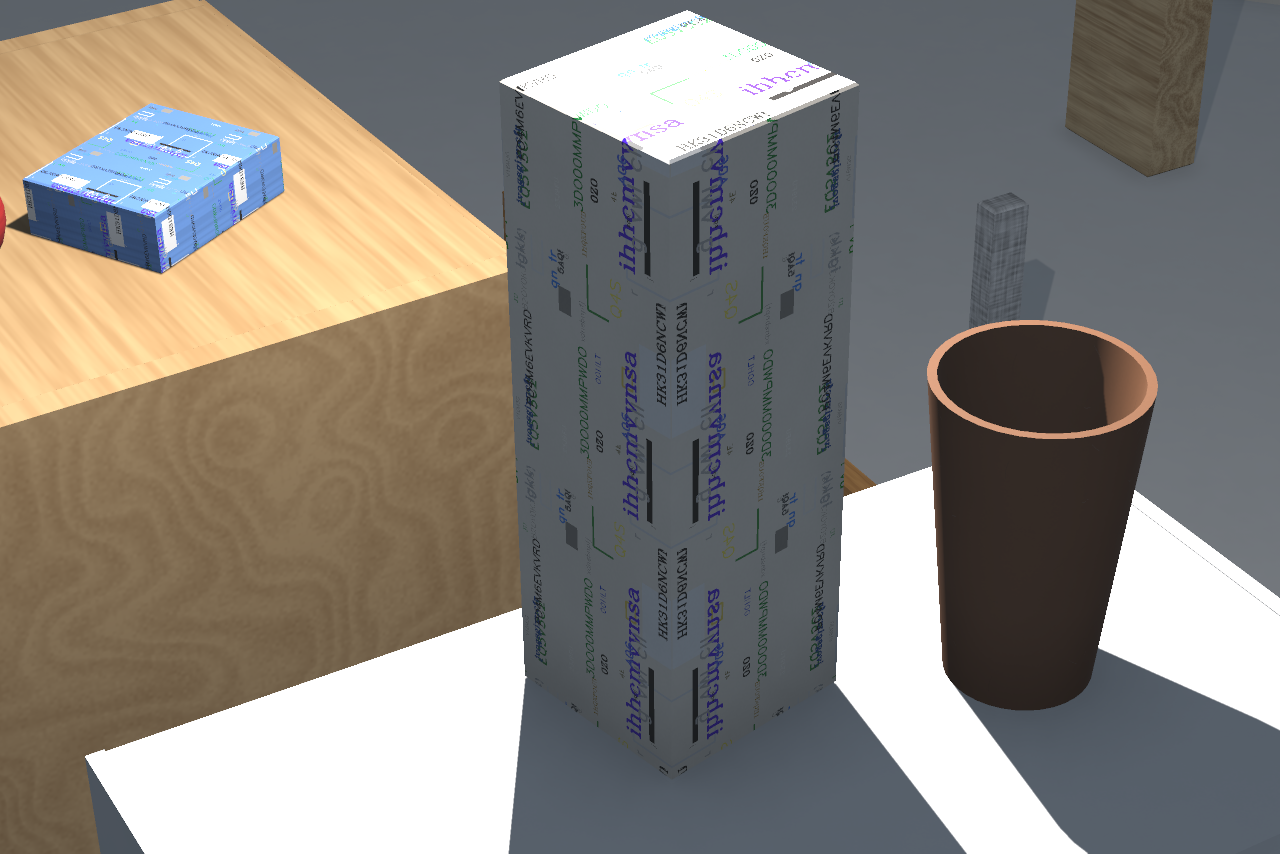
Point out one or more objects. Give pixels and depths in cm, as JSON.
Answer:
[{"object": "box", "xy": [154, 187], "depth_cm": 114.5}]

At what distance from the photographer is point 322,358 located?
3.617 feet

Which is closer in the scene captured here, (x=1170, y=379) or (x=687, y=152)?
(x=687, y=152)

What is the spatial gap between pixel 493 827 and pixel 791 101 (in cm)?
23.2

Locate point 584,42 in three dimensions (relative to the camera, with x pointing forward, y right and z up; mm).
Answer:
(4447, -96, 666)

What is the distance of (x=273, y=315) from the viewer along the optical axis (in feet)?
3.630

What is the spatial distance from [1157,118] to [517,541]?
2.903 meters

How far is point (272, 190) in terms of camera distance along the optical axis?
3.920 feet

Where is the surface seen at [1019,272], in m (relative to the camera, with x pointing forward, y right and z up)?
(3.182, 0.471, 0.192)

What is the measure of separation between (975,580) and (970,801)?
6.6cm

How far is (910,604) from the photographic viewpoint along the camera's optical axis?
848 millimetres

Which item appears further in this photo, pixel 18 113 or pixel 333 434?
pixel 18 113

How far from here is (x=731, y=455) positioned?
72.9 cm

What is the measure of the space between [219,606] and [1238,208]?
3.007m

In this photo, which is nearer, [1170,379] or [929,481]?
[929,481]

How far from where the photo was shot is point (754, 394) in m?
0.725

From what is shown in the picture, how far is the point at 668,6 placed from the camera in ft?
15.010

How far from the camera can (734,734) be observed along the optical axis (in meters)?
0.786
